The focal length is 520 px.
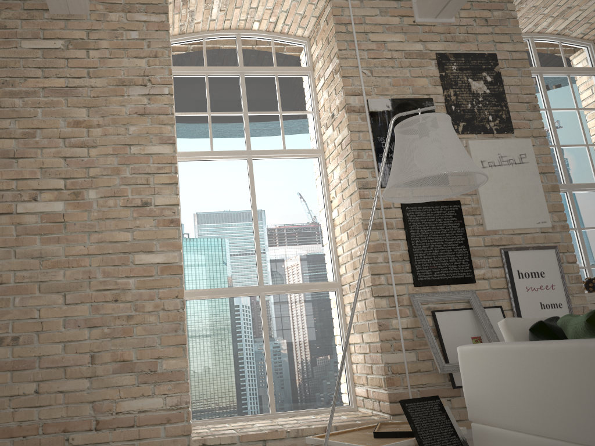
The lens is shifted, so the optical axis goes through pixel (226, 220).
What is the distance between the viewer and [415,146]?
2260 mm

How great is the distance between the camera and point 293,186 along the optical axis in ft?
15.9

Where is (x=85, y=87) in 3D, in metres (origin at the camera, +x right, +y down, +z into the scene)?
(-1.11, -1.04, 4.08)

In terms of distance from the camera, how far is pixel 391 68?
4.49 meters

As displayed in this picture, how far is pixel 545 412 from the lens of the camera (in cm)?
220

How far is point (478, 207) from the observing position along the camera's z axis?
13.9 ft

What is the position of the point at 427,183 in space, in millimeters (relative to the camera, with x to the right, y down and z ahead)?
(984, -178, 2526)

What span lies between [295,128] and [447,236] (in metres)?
1.73

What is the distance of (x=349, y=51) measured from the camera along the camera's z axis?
448cm

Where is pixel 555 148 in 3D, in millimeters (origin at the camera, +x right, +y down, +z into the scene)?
(3373, -732, 5309)

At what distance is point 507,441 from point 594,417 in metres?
0.58

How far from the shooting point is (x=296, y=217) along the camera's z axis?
4762mm

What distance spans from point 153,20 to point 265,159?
1.57 m

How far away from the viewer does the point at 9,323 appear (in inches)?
140

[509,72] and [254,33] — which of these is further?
[254,33]

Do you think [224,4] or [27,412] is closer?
[27,412]

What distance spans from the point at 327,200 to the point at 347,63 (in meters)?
1.22

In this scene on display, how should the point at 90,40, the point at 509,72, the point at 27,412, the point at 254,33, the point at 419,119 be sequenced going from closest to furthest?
the point at 419,119
the point at 27,412
the point at 90,40
the point at 509,72
the point at 254,33

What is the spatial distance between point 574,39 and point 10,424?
21.6 feet

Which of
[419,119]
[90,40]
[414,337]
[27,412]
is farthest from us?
[90,40]

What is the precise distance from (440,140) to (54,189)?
8.96 feet

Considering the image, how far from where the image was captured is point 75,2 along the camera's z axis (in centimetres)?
409
